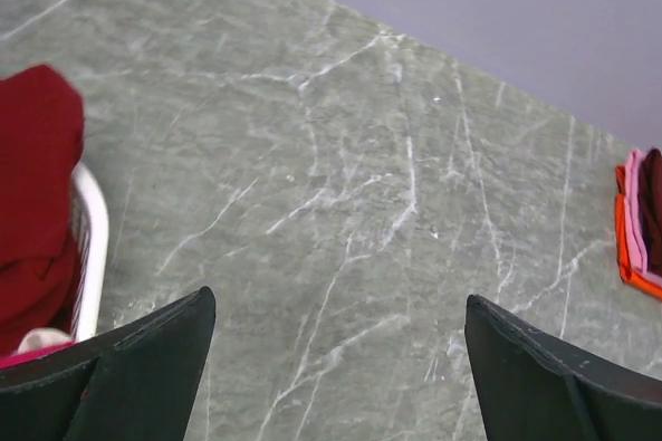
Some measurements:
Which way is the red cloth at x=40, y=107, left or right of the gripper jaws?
left
